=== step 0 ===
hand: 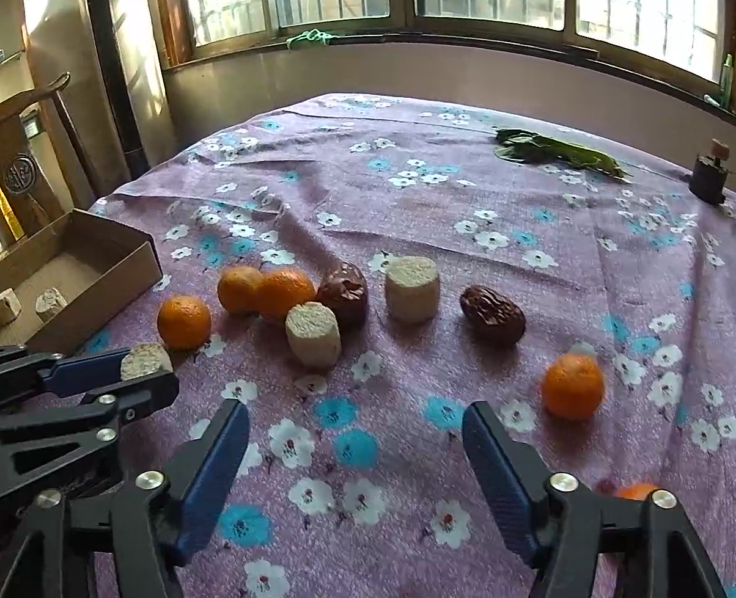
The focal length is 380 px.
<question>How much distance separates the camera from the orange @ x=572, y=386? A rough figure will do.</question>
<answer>159 millimetres</answer>
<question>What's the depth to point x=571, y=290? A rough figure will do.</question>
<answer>238 millimetres</answer>
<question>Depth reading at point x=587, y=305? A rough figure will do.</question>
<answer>225 millimetres</answer>
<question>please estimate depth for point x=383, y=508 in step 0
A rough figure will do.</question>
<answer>141 millimetres</answer>
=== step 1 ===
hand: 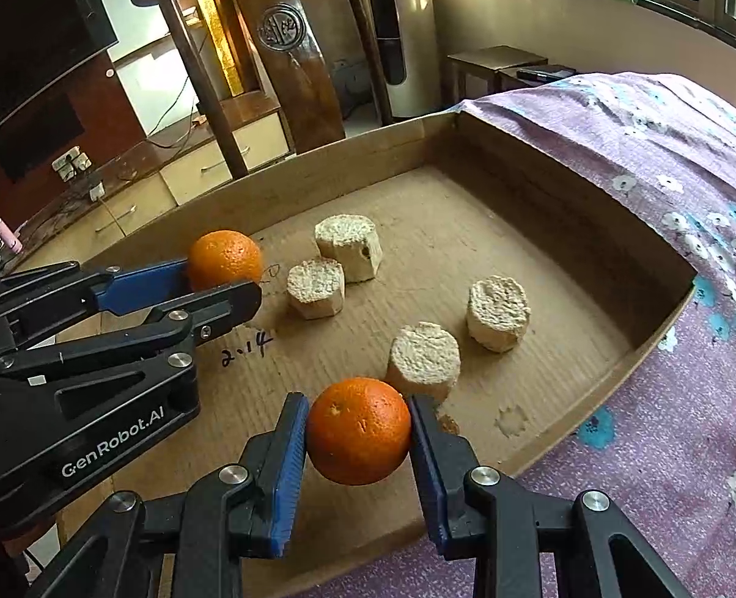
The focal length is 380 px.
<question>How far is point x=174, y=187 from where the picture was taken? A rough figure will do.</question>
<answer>1424 millimetres</answer>
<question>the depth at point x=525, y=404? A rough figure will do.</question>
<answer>147 millimetres</answer>
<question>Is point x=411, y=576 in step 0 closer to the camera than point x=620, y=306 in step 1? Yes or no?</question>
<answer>yes</answer>
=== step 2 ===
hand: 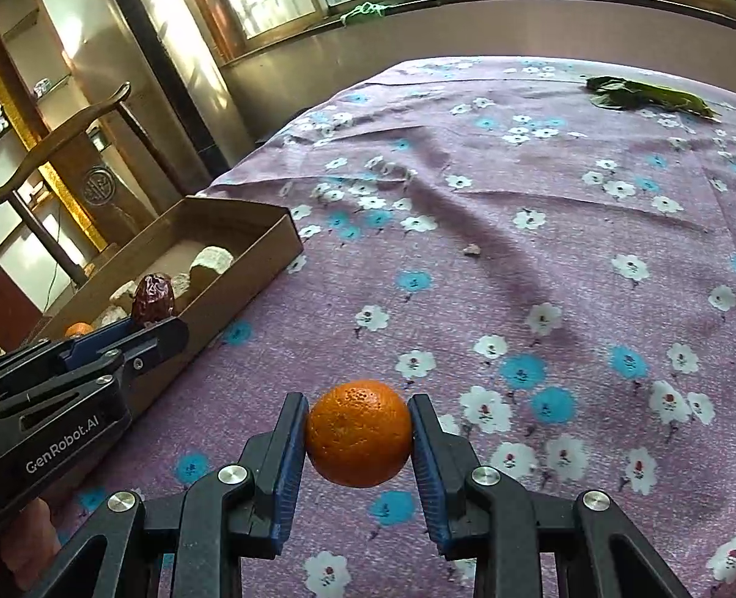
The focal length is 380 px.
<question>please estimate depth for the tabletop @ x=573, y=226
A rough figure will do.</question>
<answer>229 millimetres</answer>
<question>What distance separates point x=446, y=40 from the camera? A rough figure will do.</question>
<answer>1108 millimetres</answer>
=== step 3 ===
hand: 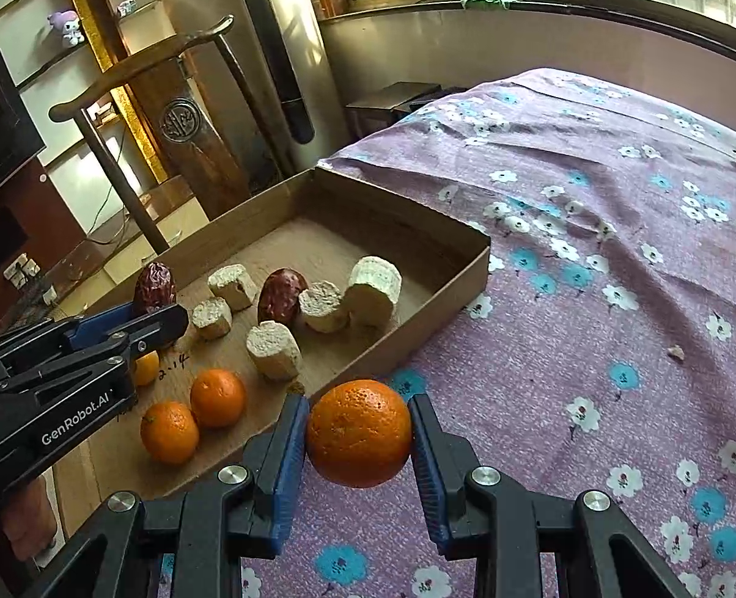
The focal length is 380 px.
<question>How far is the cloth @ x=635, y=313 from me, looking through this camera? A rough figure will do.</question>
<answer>201 millimetres</answer>
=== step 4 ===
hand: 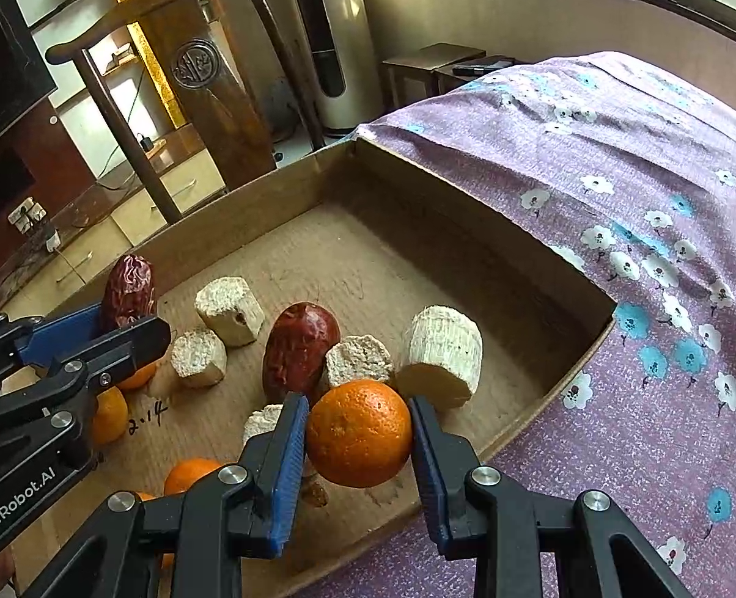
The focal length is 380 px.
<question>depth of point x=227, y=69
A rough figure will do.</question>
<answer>592 millimetres</answer>
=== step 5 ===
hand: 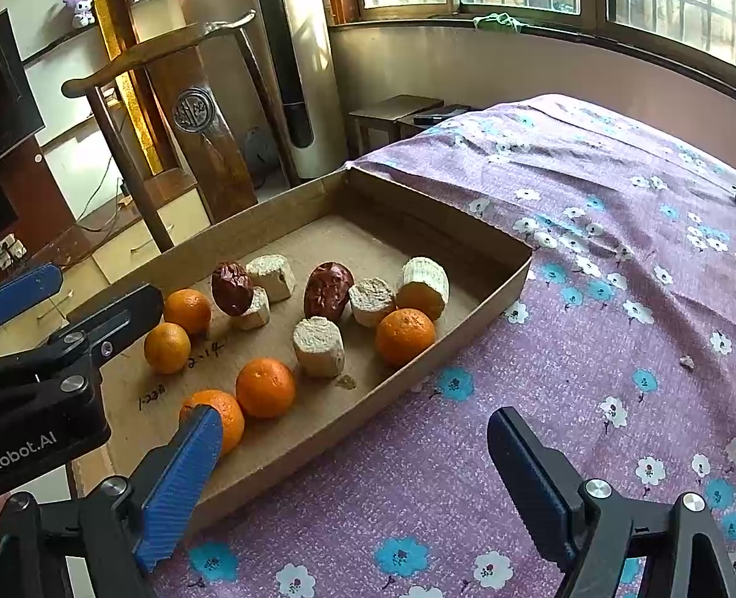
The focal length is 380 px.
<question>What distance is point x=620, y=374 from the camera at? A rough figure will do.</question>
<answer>194 millimetres</answer>
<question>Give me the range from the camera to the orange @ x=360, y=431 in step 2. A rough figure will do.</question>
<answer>100 millimetres</answer>
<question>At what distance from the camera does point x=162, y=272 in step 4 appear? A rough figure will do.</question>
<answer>222 millimetres</answer>
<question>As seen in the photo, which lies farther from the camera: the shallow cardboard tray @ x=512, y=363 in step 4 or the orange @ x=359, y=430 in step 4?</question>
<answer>the shallow cardboard tray</answer>
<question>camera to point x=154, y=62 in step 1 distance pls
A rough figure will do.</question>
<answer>1343 millimetres</answer>
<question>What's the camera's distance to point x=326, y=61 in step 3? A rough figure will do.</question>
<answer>1640 millimetres</answer>
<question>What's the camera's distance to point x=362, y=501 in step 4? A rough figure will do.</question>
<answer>135 millimetres</answer>
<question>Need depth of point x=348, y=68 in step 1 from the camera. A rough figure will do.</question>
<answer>1758 millimetres</answer>
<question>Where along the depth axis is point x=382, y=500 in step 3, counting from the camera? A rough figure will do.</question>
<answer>164 millimetres</answer>
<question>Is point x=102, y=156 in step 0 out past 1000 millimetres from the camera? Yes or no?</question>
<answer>yes</answer>
